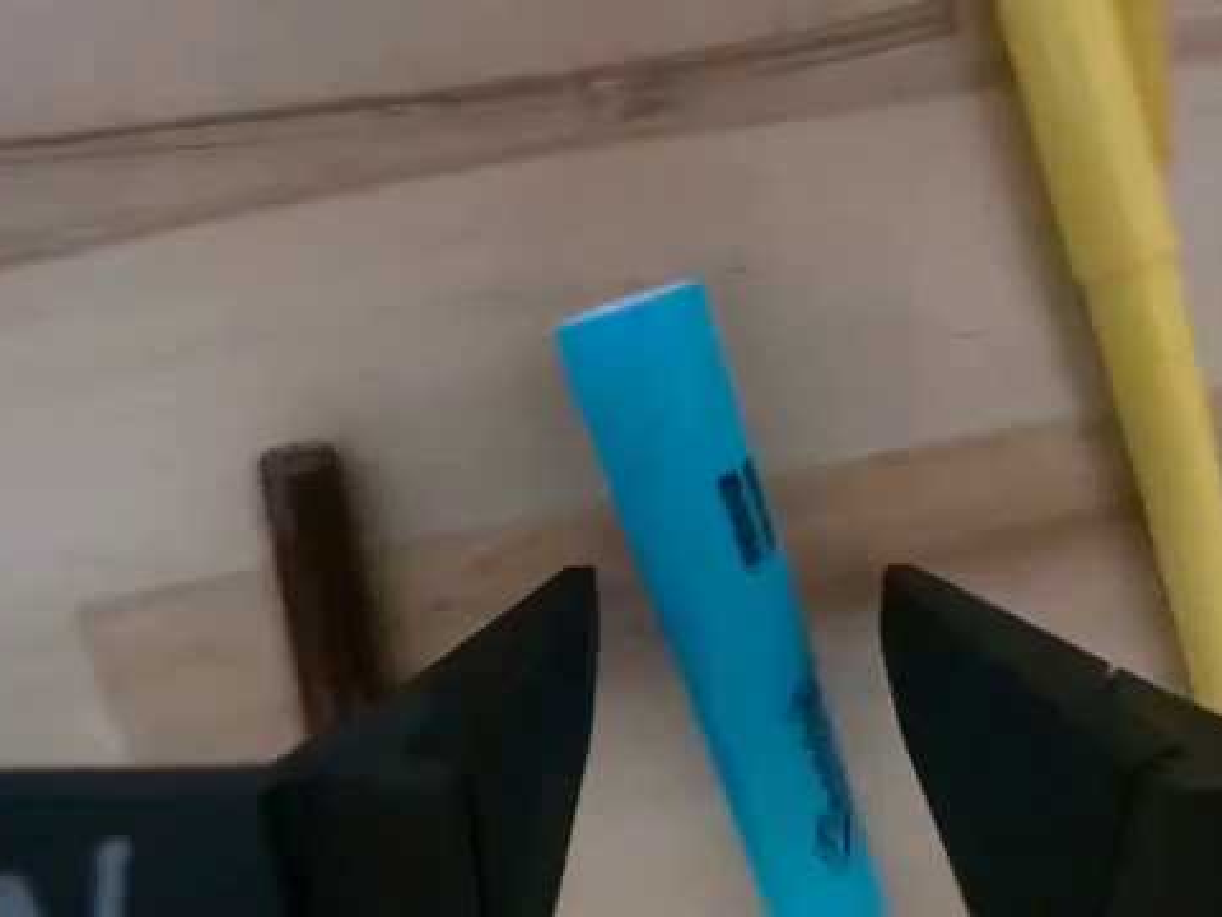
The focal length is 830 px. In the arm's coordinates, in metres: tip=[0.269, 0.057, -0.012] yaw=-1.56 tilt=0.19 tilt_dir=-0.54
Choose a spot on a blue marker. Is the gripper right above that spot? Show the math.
Blue marker: at (726, 635)
Spot straight below the gripper: (747, 610)
Offset right in the image ≈ -0.005 m
Offset up in the image ≈ 0.003 m
Image right, in the arm's axes = (cos(yaw), sin(yaw)) = (cos(-1.56), sin(-1.56)) = (0.011, -1.000)
Image up, in the arm's axes = (-sin(yaw), cos(yaw)) = (1.000, 0.011)
Move = offset right * image right + offset up * image up = -0.005 * (0.011, -1.000) + 0.003 * (1.000, 0.011) = (0.003, 0.005) m
Target = tip + move = (0.269, 0.057) + (0.003, 0.005) = (0.272, 0.062) m
Length of the move = sqrt(0.003^2 + 0.005^2) = 0.006 m
Lined up (within 0.02 m)? 0.006 < 0.02, so yes
